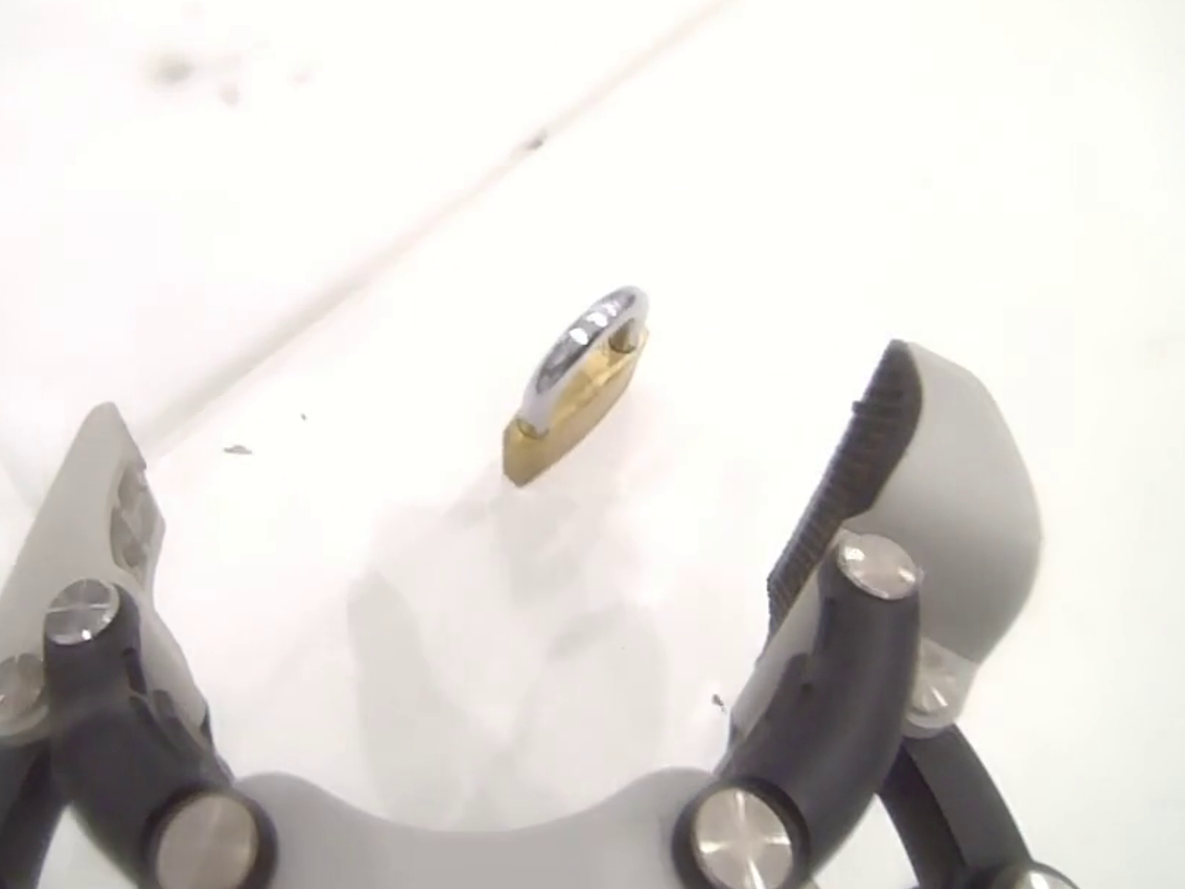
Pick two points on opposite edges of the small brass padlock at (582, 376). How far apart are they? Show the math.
True span ≈ 6.0 cm
Opposite edges: (506, 475), (646, 294)
Span in pixels = √((646 - 506)² + (475 - 294)²) = 229 px
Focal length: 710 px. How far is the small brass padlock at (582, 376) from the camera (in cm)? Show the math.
Depth = focal length × true span / span in pixels = 710 × 6.0 / 229 = 18.6 cm
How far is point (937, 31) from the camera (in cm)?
25.9
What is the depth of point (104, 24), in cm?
26.4
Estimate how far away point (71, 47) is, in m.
0.259
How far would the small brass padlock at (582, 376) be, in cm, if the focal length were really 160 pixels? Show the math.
Depth = focal length × true span / span in pixels = 160 × 6.0 / 229 = 4.2 cm
